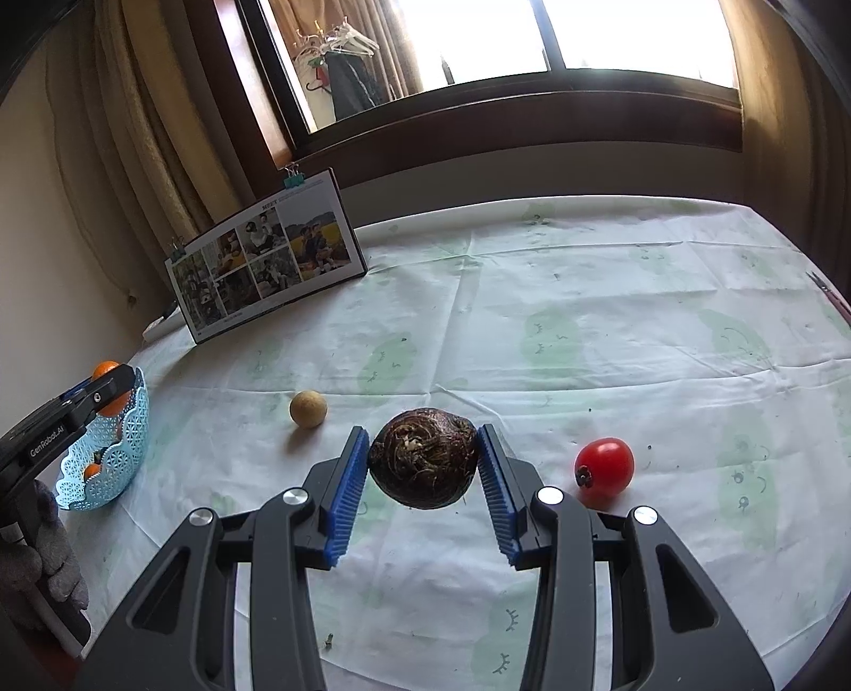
Ignoring how they appear in the image, which is smaller: the dark rough fruit at pixel (424,456) or the small tan round fruit at pixel (308,409)?
The small tan round fruit.
With the camera as the reference point, is the small tan round fruit at pixel (308,409) farther or closer than the dark rough fruit at pixel (424,456)?
Farther.
Direction check: does moving the small tan round fruit at pixel (308,409) to the small red tomato-like fruit at pixel (604,466) mean going left or right in the image?
Right.
The small red tomato-like fruit at pixel (604,466) is fixed in place; which horizontal direction should the dark rough fruit at pixel (424,456) be shifted to reach it?
Right.
With the small tan round fruit at pixel (308,409) as the destination, does the small red tomato-like fruit at pixel (604,466) travel closer to the camera or farther from the camera?
Farther.
